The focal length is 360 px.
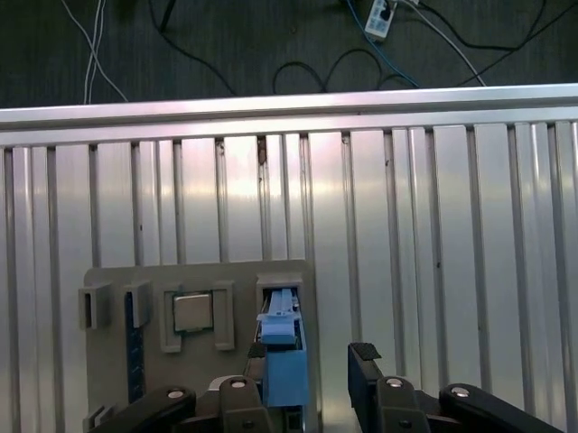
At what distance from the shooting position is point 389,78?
47.25 inches

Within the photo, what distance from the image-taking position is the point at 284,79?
119.5 centimetres

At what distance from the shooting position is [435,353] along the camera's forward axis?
335 mm

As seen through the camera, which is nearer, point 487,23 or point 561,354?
point 561,354

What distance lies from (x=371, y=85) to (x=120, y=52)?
33.57 inches

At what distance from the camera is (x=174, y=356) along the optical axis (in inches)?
12.72

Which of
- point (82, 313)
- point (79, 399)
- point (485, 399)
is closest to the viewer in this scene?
point (485, 399)

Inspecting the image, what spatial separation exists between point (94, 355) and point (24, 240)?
12.7 centimetres

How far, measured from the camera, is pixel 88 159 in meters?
0.337

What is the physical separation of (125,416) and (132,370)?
235 mm

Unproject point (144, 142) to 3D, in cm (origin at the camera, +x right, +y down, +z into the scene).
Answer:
(-13.4, -7.4, 33.8)

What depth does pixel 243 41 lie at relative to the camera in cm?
119.6

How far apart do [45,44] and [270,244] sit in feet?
4.367

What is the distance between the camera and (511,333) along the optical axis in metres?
0.335

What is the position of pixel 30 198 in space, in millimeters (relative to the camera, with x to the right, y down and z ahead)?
(-244, -21, 337)

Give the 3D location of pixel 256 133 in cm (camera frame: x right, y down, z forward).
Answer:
(-2.9, -8.3, 34.1)

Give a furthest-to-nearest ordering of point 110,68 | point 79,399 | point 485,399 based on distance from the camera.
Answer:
point 110,68 → point 79,399 → point 485,399

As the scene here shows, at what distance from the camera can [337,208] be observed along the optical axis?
0.338 m

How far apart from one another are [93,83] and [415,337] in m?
1.291

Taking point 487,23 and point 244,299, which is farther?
point 487,23

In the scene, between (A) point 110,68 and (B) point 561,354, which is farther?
(A) point 110,68

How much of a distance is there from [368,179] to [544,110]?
0.183m

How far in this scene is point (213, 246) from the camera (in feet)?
1.100
